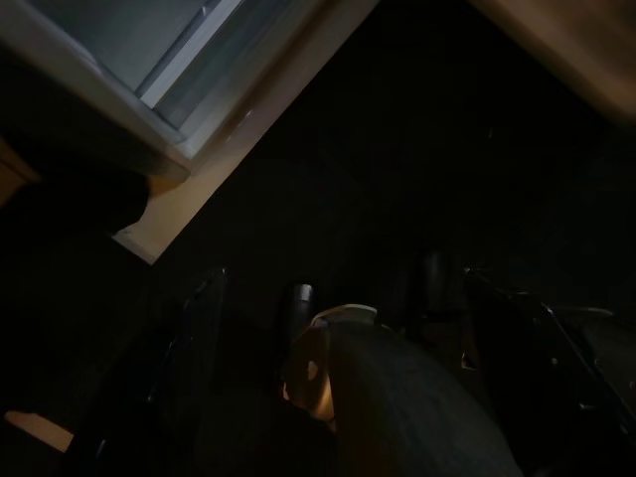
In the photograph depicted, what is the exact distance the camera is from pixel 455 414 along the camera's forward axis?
5.99 inches

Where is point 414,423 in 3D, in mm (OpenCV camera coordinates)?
(33, 66, 145)

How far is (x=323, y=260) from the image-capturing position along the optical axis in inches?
26.13

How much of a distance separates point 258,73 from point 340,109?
0.15 metres

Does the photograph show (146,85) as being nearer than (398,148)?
Yes

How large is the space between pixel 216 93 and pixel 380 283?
15.26 inches

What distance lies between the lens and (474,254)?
28.28 inches

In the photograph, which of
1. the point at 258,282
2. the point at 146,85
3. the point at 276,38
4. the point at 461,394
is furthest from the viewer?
the point at 258,282

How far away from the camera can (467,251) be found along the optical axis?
2.344ft

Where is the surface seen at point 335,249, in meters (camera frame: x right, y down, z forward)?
(0.021, 0.019, 0.666)

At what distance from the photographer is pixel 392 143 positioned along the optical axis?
668 millimetres

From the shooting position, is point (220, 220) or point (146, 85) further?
point (220, 220)

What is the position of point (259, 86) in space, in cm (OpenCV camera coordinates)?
(-9.4, -22.7, 60.9)

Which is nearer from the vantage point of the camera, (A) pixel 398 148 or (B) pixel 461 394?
(B) pixel 461 394

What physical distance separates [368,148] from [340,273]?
0.21m

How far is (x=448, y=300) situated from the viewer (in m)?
0.71

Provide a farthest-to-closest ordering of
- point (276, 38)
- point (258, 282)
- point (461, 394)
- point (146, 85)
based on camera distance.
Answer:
point (258, 282), point (276, 38), point (146, 85), point (461, 394)

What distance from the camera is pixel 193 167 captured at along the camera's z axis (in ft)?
1.98

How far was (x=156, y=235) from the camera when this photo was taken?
60.2 cm

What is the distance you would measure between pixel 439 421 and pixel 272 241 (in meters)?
0.52

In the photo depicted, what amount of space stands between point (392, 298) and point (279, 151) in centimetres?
30.6

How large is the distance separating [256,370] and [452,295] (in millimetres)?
360

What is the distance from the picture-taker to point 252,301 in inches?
25.43
